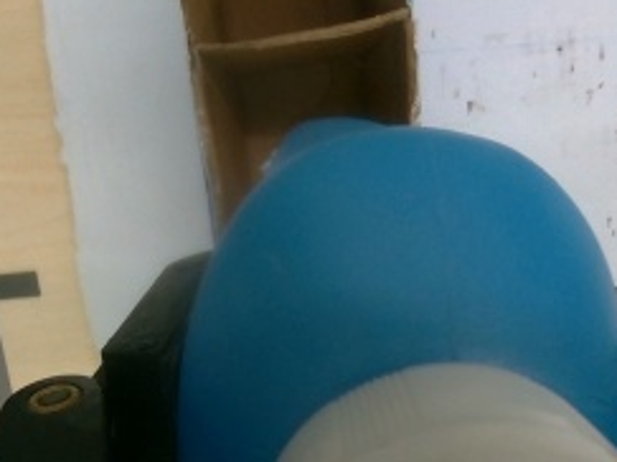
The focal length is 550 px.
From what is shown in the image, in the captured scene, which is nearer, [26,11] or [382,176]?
[382,176]

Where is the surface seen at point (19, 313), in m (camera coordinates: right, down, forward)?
(-0.240, 0.069, 0.457)

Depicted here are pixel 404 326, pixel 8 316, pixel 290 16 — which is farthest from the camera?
pixel 8 316

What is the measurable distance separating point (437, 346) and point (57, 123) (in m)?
0.42

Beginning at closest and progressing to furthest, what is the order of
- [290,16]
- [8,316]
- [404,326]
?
[404,326]
[290,16]
[8,316]

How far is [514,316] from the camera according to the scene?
7.0 centimetres

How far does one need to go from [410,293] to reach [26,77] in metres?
0.44

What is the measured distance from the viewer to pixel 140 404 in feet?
0.25

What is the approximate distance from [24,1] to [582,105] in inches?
16.52

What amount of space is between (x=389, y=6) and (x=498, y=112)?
0.536 ft

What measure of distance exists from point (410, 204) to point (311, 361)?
0.03 metres

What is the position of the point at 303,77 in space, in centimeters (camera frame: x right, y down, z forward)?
(-0.3, -11.0, 40.2)

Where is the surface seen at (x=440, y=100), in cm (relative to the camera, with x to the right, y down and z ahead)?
(9.8, -9.6, 41.0)

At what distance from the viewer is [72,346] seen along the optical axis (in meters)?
0.46

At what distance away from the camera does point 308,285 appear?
0.07m

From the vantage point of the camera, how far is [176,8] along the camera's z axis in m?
0.41

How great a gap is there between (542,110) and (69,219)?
37.3 cm

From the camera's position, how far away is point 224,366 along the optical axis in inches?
2.91

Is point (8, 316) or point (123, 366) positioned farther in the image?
point (8, 316)

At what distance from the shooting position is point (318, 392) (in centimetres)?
6.7

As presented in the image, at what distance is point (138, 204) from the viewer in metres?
0.43

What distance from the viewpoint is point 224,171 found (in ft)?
0.93
